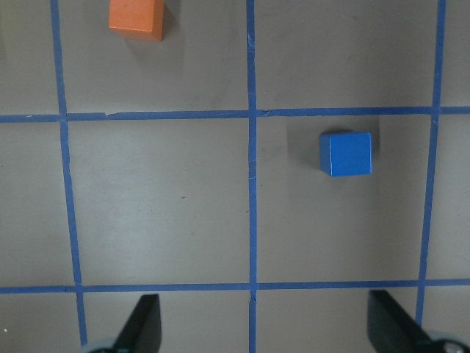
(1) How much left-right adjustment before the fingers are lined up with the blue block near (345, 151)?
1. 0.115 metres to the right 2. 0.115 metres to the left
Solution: 1. 0.115 metres to the right
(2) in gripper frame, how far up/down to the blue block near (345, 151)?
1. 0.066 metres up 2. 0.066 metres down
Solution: 1. 0.066 metres up
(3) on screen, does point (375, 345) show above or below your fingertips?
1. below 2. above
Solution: 1. below
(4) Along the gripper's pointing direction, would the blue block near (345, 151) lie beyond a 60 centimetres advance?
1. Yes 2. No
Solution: 2. No
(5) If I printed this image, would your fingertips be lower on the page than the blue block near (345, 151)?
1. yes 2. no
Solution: 1. yes
